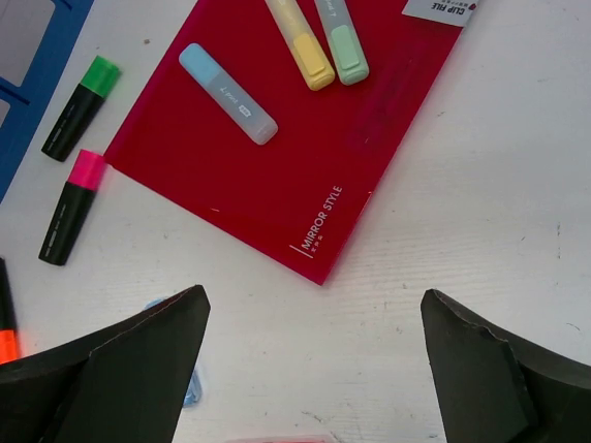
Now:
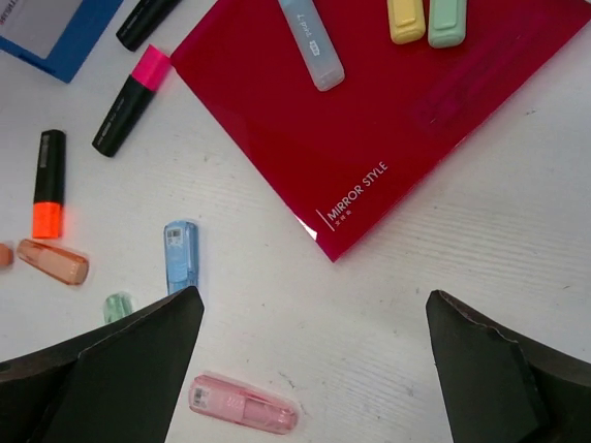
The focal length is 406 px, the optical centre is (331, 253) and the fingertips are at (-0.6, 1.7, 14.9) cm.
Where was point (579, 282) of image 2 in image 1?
[531, 231]
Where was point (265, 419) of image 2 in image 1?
out of view
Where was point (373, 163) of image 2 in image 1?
[328, 190]
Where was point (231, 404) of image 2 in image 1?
out of view
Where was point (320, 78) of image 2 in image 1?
[257, 134]
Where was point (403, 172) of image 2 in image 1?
[357, 188]
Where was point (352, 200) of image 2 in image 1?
[320, 226]
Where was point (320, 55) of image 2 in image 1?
[252, 115]
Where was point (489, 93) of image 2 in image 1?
[403, 107]
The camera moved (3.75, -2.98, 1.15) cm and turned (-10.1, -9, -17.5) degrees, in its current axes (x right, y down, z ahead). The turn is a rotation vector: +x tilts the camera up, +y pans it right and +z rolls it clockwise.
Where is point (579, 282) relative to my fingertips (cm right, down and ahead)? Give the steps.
Same point in image 1: (531, 231)
Lens distortion: small
Without the rotation = (531, 231) rotated by (10.1, 9, 17.5) degrees = (628, 232)
Shift in y = 232 − 282 = -50 px
Pixels from centre = 232 − 253 = -21 px
Depth = (focal length × move down − pixels from centre × move ahead) ÷ shift = (406 × (-2.98) − (-21) × 1.15) ÷ (-50) = (-1209.88 − (-24.15)) ÷ (-50) = -1185.73 ÷ (-50) = 23.7 cm
Right of the camera ≈ 14.6 cm
Down from the camera ≈ 1.7 cm
From the fingertips = (right, down, depth) − fingertips = (14.6, 1.7, 23.7) − (-0.6, 1.7, 14.9) = (15.2, 0.0, 8.8) cm
Between the fingers? no
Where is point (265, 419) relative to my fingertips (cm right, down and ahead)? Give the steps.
Same point in image 1: out of view, so can't triangulate
Depth ≈ 28.3 cm
Right of the camera = (x − centre x) × depth ÷ focal length = (265 − 331) × 28.3 ÷ 406 = -4.6 cm
Down from the camera = (y − centre y) × depth ÷ focal length = (419 − 253) × 28.3 ÷ 406 = 11.6 cm
From the fingertips = (right, down, depth) − fingertips = (-4.6, 11.6, 28.3) − (-0.6, 1.7, 14.9) = (-4.0, 9.9, 13.4) cm
Between the fingers? no
